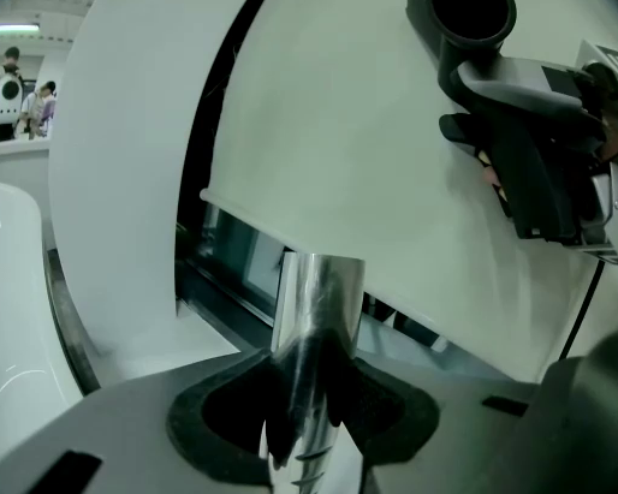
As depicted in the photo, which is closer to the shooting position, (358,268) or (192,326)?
(358,268)

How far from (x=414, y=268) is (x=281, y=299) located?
5.74 inches

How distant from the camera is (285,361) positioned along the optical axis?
2.77 inches

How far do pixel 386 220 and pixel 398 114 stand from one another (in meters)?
0.107

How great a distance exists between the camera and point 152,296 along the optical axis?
0.945 feet

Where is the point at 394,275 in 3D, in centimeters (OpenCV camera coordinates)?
(8.8, 2.8, 17.4)

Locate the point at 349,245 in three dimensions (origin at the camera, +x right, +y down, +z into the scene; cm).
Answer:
(4.3, -0.2, 19.4)

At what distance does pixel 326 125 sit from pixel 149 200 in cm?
28.0

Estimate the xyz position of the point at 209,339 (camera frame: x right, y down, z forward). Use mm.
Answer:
(-242, 225, 374)

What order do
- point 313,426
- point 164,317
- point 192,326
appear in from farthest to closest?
point 192,326 → point 164,317 → point 313,426

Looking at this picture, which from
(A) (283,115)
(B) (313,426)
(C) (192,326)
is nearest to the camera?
(B) (313,426)

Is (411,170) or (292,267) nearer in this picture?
(292,267)

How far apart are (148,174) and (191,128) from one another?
0.344 ft

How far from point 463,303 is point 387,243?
100mm

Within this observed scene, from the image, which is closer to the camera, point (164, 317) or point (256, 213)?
point (256, 213)

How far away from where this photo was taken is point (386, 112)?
0.503ft

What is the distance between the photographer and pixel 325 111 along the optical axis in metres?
0.181

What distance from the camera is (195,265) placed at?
0.531m

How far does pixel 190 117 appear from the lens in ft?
0.746

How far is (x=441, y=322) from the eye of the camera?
15.6cm

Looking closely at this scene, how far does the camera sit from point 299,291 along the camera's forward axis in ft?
0.230

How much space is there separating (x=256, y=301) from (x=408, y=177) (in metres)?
0.489

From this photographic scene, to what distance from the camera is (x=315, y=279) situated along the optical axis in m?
0.068
